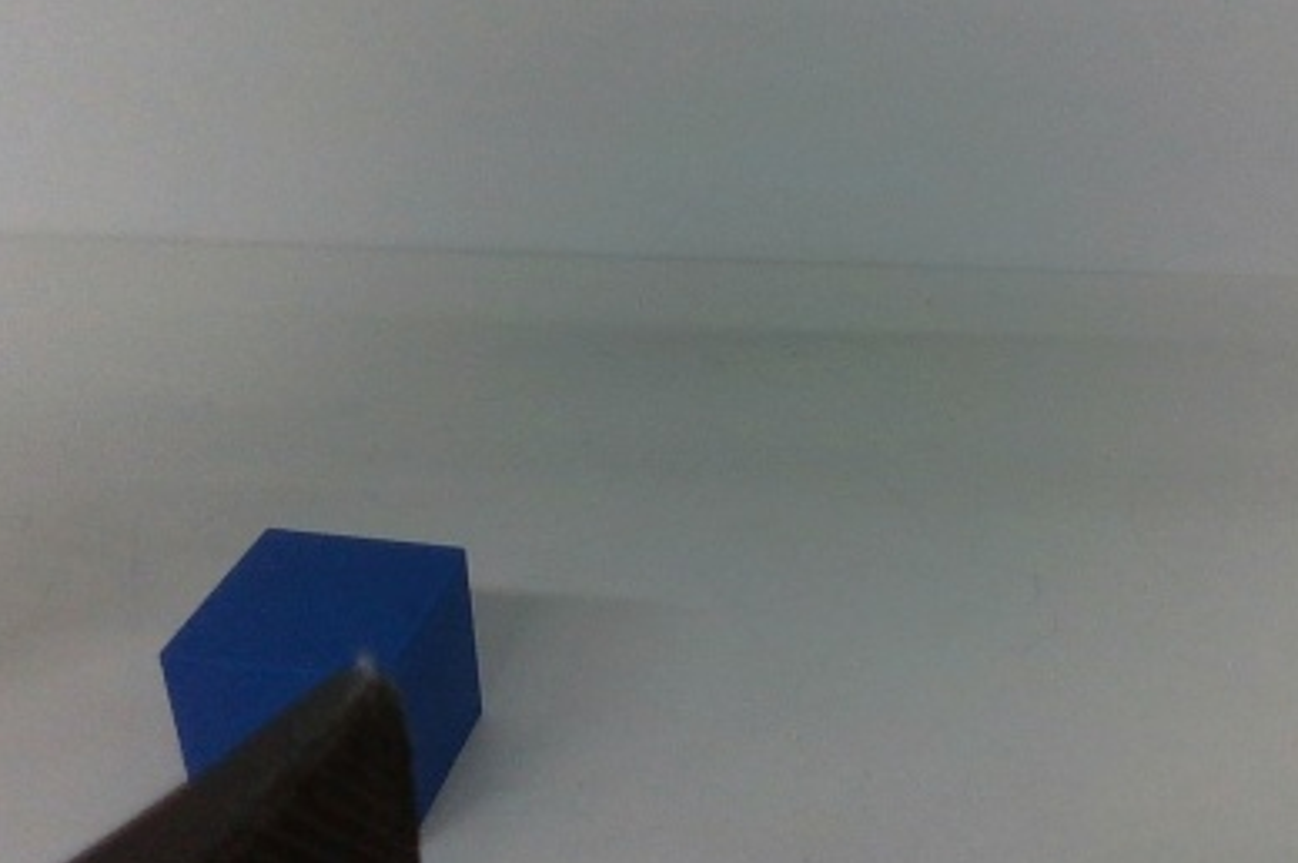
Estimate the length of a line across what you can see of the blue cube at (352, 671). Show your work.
Actual size ≈ 7.2 cm
Edges: (162, 653), (475, 684)
Size in the image = sqrt((475 - 162)^2 + (684 - 653)^2) = 315 px
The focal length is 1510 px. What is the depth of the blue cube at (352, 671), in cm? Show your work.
Distance = focal length * actual size / size in the image = 1510 * 7.2 / 315 = 34.5 cm
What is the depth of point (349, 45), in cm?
61.8
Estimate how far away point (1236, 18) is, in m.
0.598
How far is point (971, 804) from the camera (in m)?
0.364
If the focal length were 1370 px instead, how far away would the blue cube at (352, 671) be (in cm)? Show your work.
Distance = focal length * actual size / size in the image = 1370 * 7.2 / 315 = 31.3 cm
